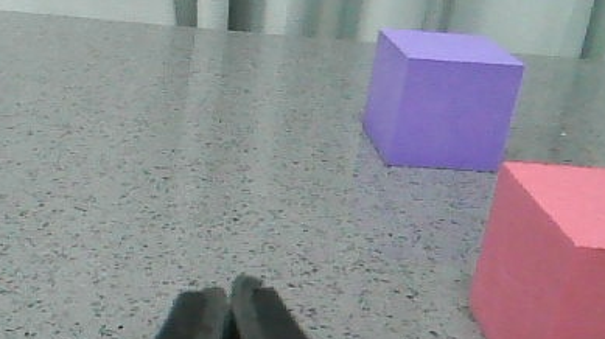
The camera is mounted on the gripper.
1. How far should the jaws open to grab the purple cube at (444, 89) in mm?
~79mm.
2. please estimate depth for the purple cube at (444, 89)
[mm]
~387mm.
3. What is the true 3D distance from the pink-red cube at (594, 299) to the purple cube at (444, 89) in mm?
~184mm.
